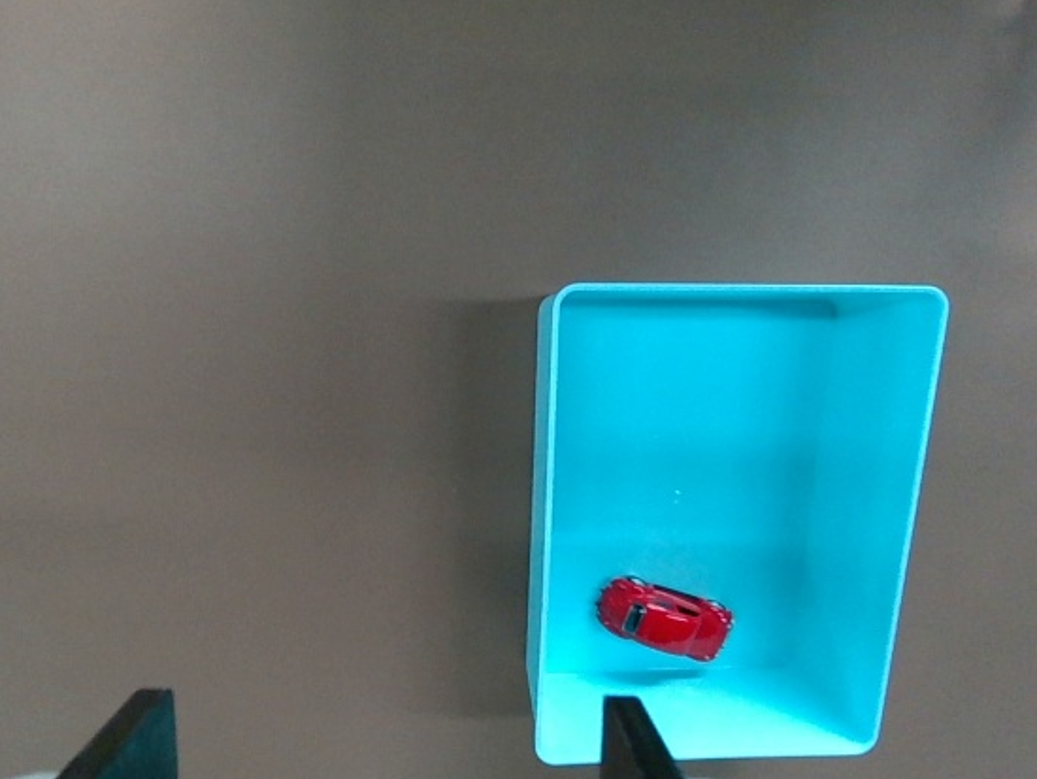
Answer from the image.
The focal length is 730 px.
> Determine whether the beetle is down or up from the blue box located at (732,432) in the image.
down
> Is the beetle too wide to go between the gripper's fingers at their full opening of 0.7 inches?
yep
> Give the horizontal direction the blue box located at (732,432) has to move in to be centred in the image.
left
